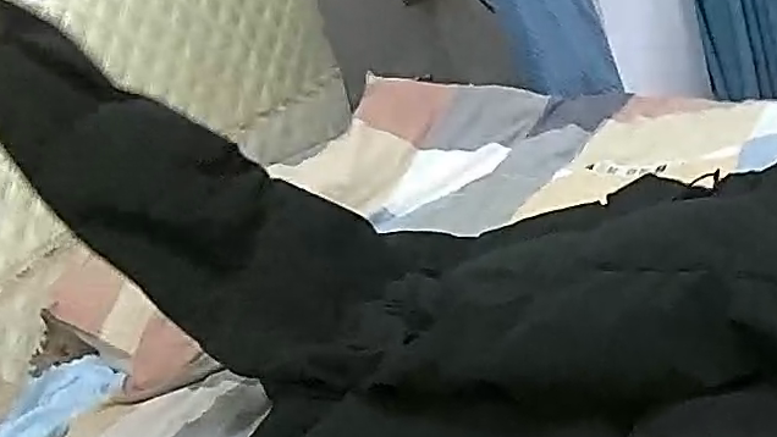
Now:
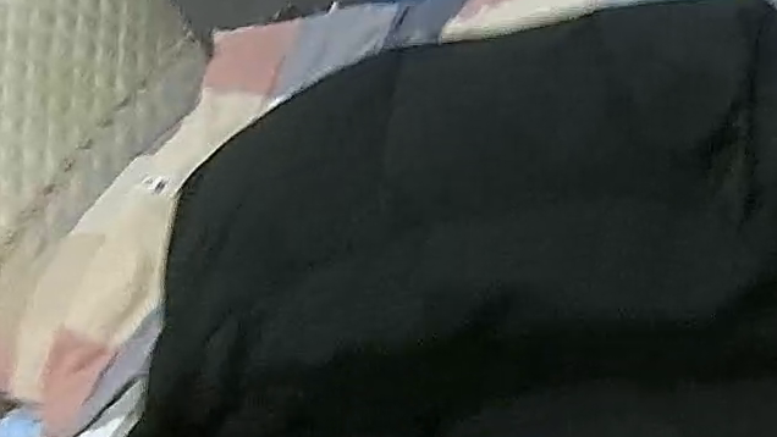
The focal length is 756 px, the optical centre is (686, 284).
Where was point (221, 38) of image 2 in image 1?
[375, 81]
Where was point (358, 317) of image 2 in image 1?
[612, 298]
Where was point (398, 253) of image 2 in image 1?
[667, 250]
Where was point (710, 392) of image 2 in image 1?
out of view
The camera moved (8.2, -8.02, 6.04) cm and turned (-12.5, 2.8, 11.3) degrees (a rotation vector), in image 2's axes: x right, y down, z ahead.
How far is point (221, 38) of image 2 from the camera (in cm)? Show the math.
Same point in image 1: (375, 81)
Lens distortion: too large to triangulate
Estimated depth: about 100.5 cm
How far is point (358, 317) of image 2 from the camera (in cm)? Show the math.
Same point in image 1: (612, 298)
Lens distortion: too large to triangulate
Estimated depth: about 30.8 cm
